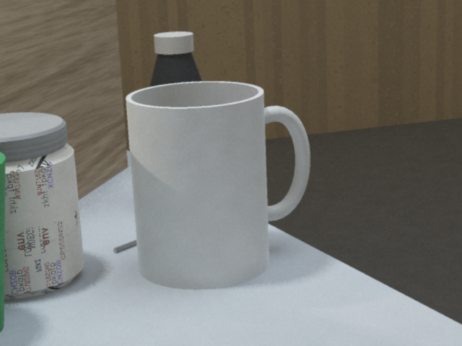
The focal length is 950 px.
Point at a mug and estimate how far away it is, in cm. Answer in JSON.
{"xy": [206, 182], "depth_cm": 56.3}
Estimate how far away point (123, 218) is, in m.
0.72
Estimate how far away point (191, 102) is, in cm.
63.3
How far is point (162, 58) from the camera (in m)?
0.72
